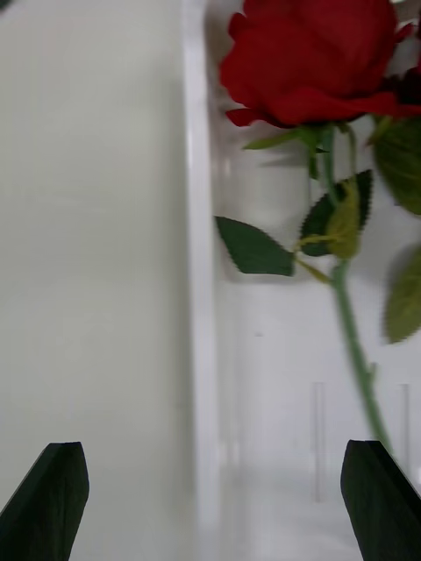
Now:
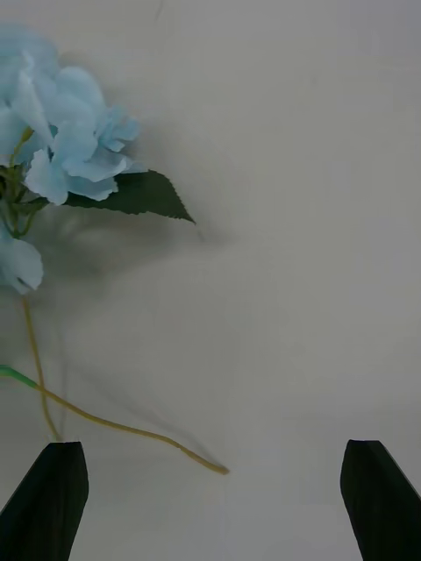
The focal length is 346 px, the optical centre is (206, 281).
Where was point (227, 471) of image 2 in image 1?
out of view
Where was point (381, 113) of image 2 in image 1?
[68, 244]
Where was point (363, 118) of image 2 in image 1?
[54, 244]
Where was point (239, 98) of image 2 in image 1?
out of view
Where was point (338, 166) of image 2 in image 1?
[30, 278]
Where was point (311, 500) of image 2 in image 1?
out of view
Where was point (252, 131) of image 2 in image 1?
out of view
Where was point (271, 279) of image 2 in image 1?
out of view
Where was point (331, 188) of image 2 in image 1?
[21, 295]
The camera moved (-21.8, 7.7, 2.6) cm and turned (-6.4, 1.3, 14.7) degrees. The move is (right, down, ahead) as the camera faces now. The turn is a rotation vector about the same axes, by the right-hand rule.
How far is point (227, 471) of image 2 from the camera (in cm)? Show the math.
In image 1: out of view, so can't triangulate
Depth by eye ≈ 26.7 cm
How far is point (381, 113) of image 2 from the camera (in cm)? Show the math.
In image 1: (68, 244)
Lens distortion: small
Without the rotation = (68, 244) rotated by (6.4, -1.3, -14.7) degrees = (47, 243)
Shift in x = 47 − 381 = -334 px
Pixels from centre = 47 − 206 = -159 px
Depth = (focal length × move right − pixels from centre × move ahead) ÷ shift = (346 × (-21.8) − (-159) × 2.6) ÷ (-334) = (-7542.8 − (-413.4)) ÷ (-334) = -7129.4 ÷ (-334) = 21.3 cm
